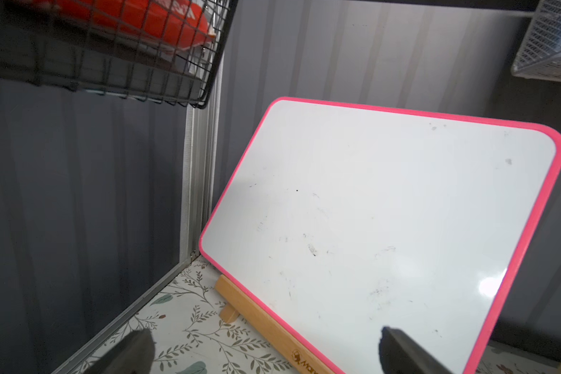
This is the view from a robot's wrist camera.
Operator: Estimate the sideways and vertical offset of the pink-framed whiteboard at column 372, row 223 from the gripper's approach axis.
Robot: 0.120 m right; 0.049 m down
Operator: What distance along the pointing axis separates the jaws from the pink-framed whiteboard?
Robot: 0.164 m
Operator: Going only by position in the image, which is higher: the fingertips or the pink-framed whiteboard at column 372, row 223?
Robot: the pink-framed whiteboard at column 372, row 223
